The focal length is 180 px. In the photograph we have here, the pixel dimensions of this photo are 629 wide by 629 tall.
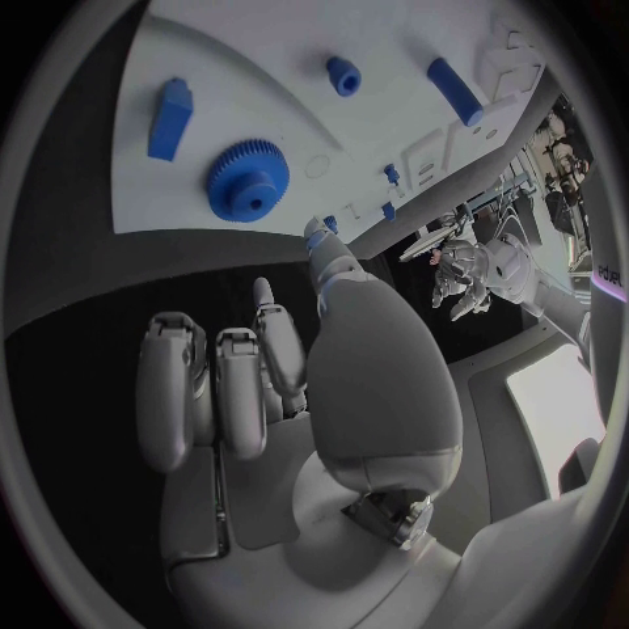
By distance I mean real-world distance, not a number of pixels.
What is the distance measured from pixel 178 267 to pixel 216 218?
0.255 feet

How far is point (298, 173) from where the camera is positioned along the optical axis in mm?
131

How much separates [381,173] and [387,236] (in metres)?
0.368

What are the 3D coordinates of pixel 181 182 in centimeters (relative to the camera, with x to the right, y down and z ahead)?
(-8.2, -6.7, 8.3)

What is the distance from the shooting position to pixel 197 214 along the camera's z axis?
114 millimetres

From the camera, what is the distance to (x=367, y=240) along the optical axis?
0.459 meters

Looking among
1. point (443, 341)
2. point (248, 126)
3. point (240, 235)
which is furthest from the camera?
point (443, 341)

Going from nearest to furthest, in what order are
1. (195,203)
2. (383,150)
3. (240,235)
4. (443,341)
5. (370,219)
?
(195,203), (383,150), (240,235), (370,219), (443,341)

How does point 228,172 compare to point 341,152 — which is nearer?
point 228,172

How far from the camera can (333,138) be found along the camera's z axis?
0.107 meters

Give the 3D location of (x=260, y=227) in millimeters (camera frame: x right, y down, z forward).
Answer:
(-54, -76, 179)

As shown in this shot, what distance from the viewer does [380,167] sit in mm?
163

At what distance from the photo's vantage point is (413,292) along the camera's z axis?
2.541m

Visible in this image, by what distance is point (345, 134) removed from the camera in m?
0.106

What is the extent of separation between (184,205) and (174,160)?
0.117 feet

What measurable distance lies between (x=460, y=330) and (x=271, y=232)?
3.184m

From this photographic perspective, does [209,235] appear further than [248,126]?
Yes

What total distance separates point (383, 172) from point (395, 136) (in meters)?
0.053

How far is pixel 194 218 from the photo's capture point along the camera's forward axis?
0.381 feet

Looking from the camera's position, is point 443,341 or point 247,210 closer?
point 247,210

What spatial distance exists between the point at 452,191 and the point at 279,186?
483 mm

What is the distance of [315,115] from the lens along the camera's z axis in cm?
8.4

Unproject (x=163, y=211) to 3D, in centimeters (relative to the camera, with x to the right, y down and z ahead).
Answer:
(-10.4, -5.8, 9.1)
